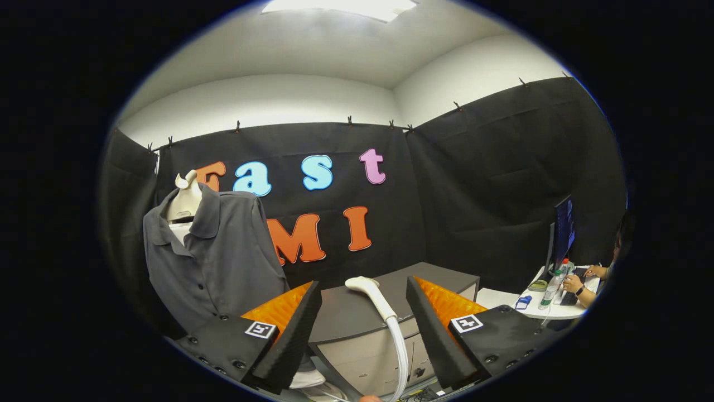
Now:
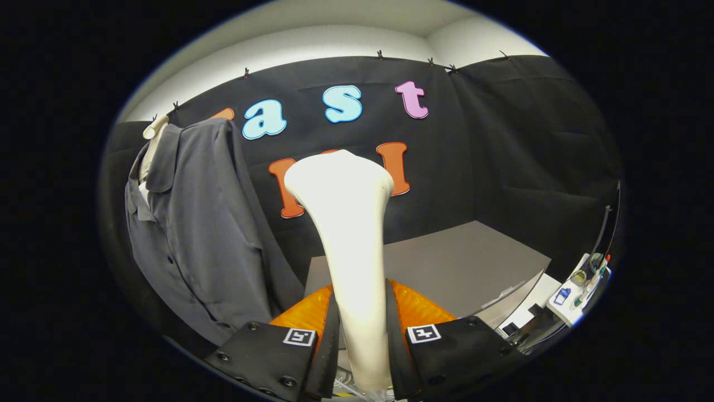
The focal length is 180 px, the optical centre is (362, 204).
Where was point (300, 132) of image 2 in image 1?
[283, 196]
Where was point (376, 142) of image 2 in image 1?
[343, 207]
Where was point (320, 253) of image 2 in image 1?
hidden
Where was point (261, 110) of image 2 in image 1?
[250, 171]
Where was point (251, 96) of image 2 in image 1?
[241, 155]
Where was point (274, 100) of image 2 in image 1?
[261, 163]
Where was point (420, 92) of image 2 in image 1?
[380, 159]
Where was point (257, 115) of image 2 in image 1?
[247, 175]
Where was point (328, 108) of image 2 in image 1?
[305, 176]
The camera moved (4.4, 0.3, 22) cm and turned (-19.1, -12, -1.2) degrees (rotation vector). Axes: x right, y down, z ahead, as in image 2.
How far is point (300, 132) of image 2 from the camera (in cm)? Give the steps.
Same point in image 1: (283, 196)
Lens distortion: too large to triangulate
Depth ≈ 76.9 cm
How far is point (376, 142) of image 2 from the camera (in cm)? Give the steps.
Same point in image 1: (343, 207)
Lens distortion: too large to triangulate
Depth ≈ 89.8 cm
